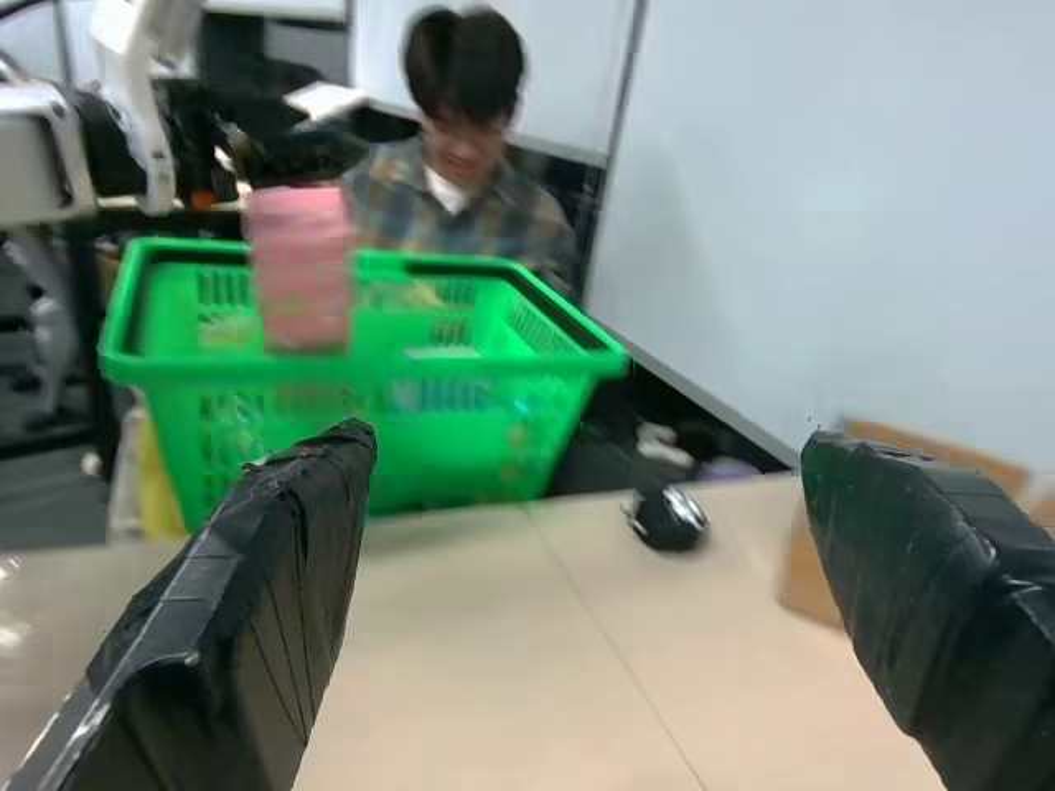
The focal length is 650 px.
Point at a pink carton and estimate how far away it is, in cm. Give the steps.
Location: (294, 300)
Opposite edges: (254, 270), (348, 267)
Apparent size = sqrt((348 - 254)^2 + (270 - 267)^2) = 94 px
Actual size: about 6.4 cm
Depth = focal length * actual size / apparent size = 650 * 6.4 / 94 = 44.3 cm
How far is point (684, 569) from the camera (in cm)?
52.0
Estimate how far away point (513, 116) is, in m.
1.05
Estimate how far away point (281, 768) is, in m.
0.07
